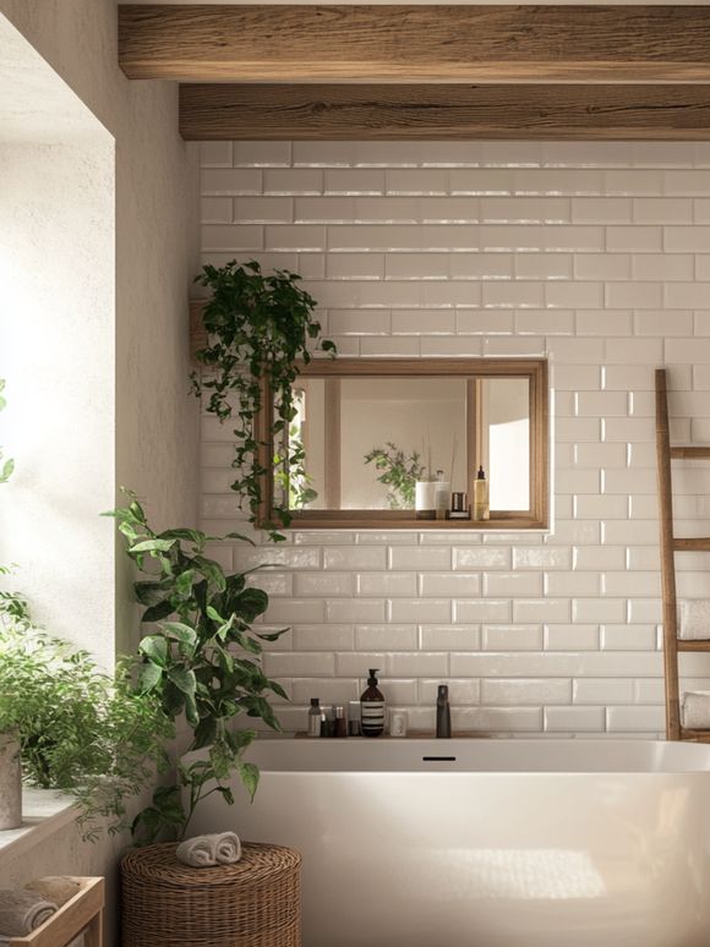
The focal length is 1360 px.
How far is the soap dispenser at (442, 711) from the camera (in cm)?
532.0
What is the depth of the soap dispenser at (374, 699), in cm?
533.6
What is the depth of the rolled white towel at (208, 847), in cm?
407.8
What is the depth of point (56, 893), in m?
3.125
